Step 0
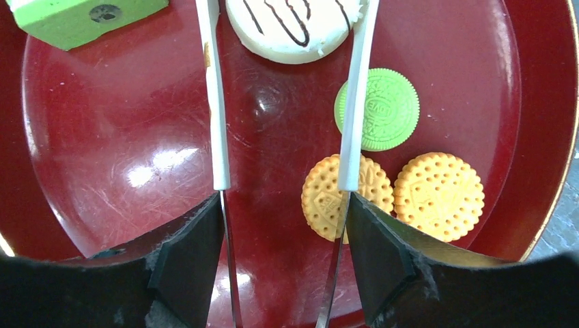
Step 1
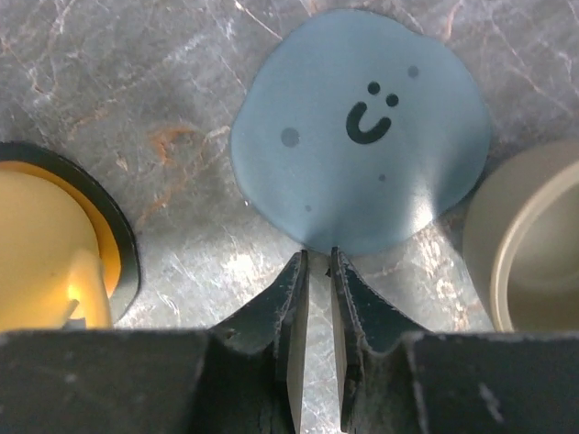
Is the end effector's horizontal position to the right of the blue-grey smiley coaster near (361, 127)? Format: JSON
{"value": false}
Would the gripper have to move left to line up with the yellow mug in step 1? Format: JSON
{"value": true}
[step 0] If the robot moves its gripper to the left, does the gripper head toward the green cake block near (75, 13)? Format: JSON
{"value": true}
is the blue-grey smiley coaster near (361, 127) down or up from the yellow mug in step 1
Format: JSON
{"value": "up"}
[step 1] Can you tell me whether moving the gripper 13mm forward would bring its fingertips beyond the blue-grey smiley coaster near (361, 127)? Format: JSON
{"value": false}
